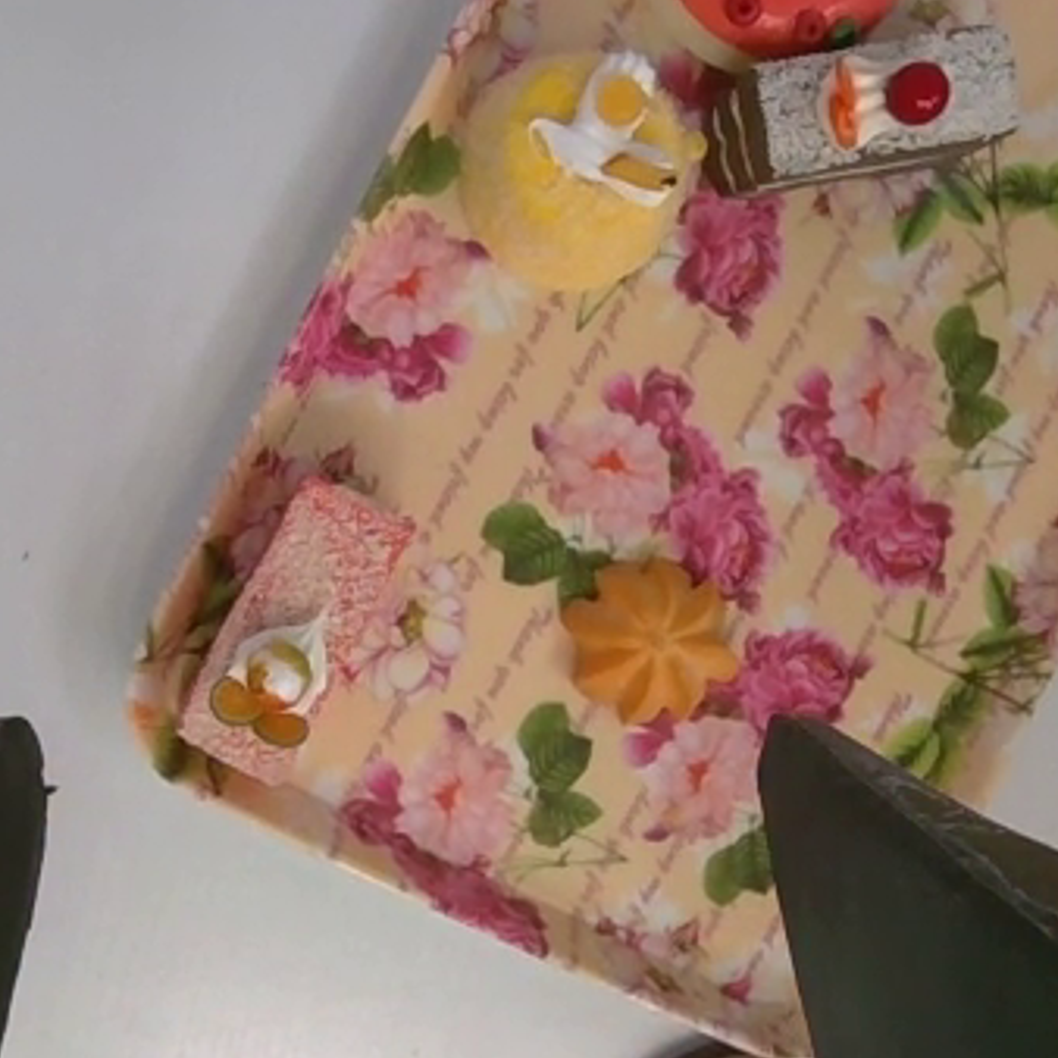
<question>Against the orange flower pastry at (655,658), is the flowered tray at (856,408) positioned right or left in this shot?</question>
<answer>right</answer>
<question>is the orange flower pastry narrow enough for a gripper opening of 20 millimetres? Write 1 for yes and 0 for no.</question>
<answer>0</answer>
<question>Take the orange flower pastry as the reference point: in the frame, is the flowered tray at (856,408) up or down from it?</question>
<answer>up</answer>
